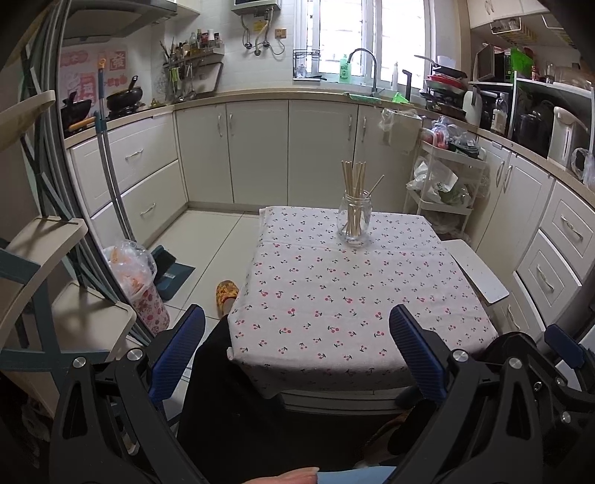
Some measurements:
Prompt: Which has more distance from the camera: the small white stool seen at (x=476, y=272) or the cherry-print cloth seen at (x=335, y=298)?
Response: small white stool

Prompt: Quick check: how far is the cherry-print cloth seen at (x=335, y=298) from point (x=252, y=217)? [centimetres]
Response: 116.3

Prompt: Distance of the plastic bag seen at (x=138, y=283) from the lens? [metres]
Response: 0.627

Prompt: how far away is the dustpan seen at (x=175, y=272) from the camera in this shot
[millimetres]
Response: 986

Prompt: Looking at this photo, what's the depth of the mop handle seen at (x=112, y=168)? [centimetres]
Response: 58.9

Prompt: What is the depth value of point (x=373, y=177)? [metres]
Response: 1.235

